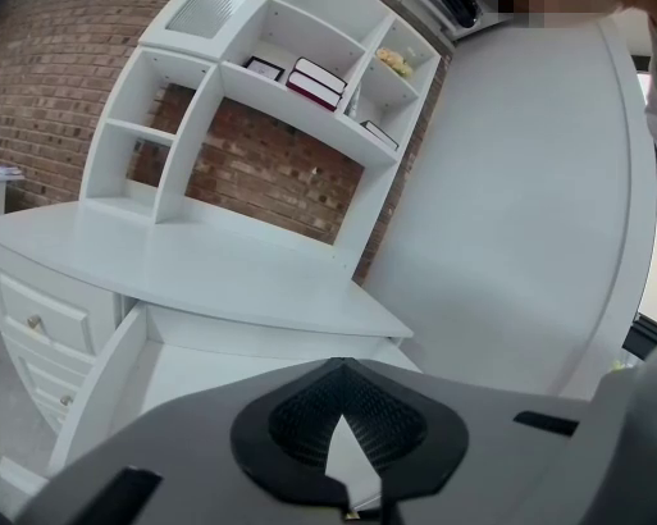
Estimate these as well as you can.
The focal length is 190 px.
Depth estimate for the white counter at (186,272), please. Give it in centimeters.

roughly 32.9 cm

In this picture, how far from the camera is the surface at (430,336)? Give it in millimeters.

roughly 738 mm

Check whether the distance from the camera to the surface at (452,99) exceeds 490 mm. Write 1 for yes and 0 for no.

1

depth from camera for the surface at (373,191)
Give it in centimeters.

roughly 76.8 cm

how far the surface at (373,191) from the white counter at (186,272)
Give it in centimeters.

roughly 70.9 cm

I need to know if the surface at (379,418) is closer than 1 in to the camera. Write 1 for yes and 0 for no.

0

